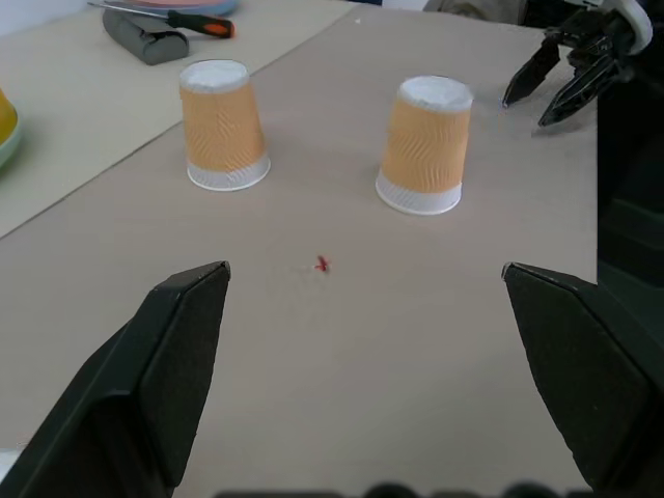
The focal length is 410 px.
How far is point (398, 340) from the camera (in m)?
0.239
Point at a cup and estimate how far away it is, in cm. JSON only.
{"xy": [420, 175], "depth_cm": 30.9}
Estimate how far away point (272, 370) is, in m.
0.224
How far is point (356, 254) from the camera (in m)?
0.291
